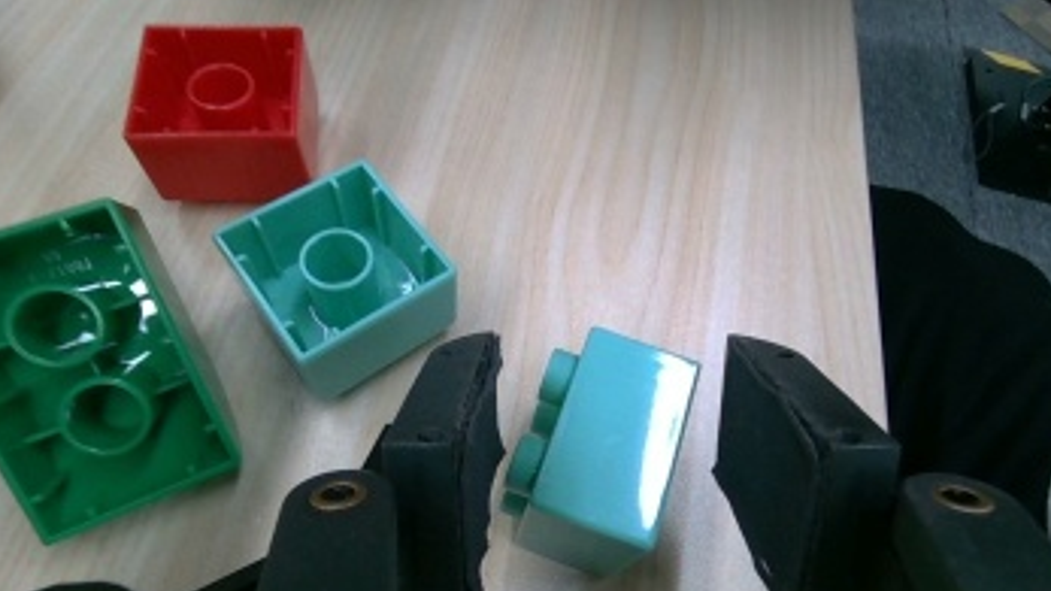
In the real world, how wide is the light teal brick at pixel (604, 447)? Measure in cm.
2.4 cm
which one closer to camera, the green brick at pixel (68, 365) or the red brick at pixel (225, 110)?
The green brick, it seems.
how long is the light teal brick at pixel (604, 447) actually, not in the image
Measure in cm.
It measures roughly 4.0 cm.
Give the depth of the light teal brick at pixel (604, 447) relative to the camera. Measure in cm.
Close to 10.0 cm.
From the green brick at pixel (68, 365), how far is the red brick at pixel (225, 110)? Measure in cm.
~5.8 cm
